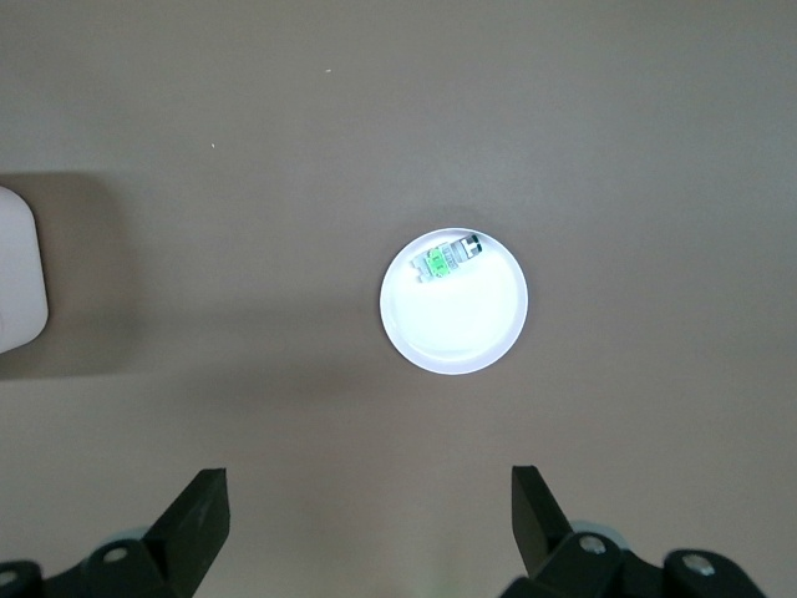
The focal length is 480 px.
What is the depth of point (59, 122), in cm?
58.0
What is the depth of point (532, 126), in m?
0.590
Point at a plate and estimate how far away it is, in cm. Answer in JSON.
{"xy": [452, 324], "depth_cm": 61.8}
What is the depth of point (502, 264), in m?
0.605
